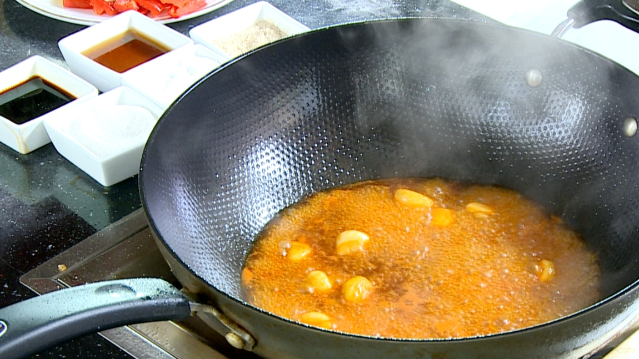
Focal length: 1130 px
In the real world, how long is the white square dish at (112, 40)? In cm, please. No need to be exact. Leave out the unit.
10
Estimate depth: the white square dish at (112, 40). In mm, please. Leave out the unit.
908
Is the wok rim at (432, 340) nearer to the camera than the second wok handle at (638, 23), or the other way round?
wok rim
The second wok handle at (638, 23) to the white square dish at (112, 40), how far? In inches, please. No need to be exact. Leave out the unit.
16
